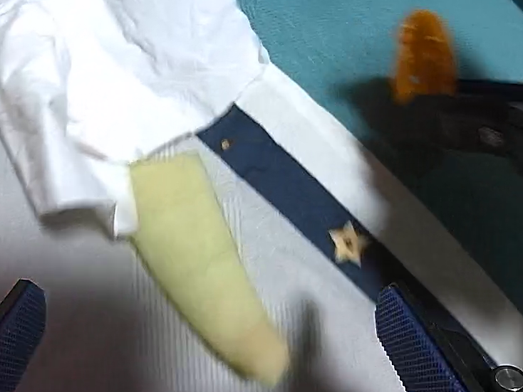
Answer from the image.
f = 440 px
Set the gripper width for the pale green rind at pixel (200, 255): how wide is it, in centimeters?
About 3 cm across.
Measure the pale green rind at pixel (200, 255) for me, longest side. Use centimeters.
That's around 9 cm.
Between the white napkin at pixel (114, 20) and the pale green rind at pixel (200, 255), which is at greater depth?
The white napkin is further.
